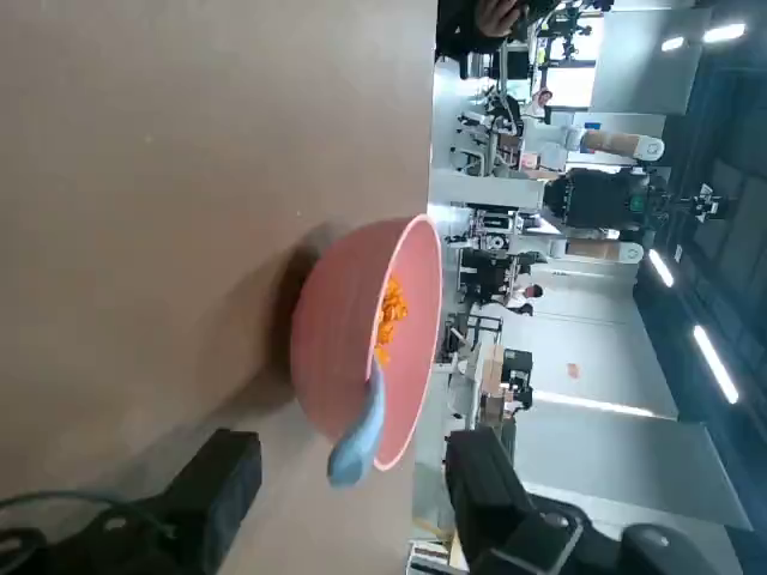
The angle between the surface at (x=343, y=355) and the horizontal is 73 degrees.
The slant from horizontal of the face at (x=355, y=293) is 70 degrees.
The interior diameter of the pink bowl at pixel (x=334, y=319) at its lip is 13 cm.
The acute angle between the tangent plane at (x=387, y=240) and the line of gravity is 19 degrees.
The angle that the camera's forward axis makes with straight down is 74 degrees.
